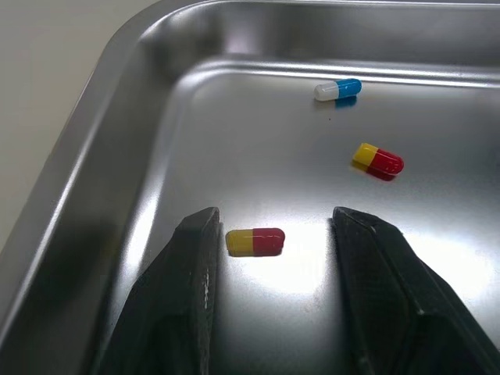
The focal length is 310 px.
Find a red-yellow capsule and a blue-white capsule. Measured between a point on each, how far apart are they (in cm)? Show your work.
Red-yellow capsule: pixel (259, 241), depth ≈ 9.7 cm
Blue-white capsule: pixel (341, 89), depth ≈ 12.5 cm
Gap across the image ≈ 6.7 cm
Depth gap = 12.5 - 9.7 = 2.8 cm
Distance = sqrt(gap across the image^2 + depth gap^2) = sqrt(6.7^2 + 2.8^2) = 7.3 cm
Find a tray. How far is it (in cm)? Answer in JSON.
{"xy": [197, 115], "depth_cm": 13.2}
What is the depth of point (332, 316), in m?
0.091
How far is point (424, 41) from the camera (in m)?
0.128
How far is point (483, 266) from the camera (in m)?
0.095
